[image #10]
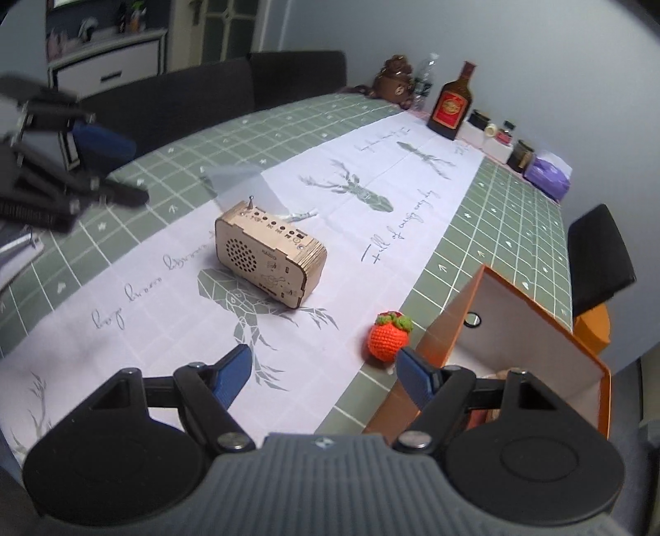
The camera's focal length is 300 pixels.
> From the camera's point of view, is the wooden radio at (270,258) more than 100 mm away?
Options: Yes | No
Yes
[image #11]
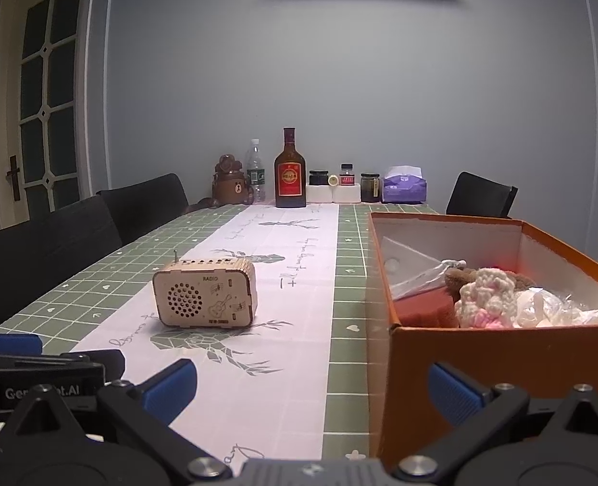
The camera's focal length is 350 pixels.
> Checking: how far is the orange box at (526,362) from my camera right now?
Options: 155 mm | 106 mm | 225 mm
155 mm
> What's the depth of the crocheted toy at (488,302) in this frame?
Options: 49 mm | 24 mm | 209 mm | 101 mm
209 mm
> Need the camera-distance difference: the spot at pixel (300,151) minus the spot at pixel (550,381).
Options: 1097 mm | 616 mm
1097 mm
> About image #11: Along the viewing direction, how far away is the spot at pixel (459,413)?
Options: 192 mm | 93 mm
93 mm
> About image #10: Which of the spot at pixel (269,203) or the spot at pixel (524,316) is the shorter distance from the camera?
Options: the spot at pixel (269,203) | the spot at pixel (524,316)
the spot at pixel (524,316)
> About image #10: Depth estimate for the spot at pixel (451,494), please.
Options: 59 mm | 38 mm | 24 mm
38 mm
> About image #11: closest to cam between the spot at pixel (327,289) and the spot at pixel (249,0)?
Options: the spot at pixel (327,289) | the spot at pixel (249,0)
the spot at pixel (327,289)
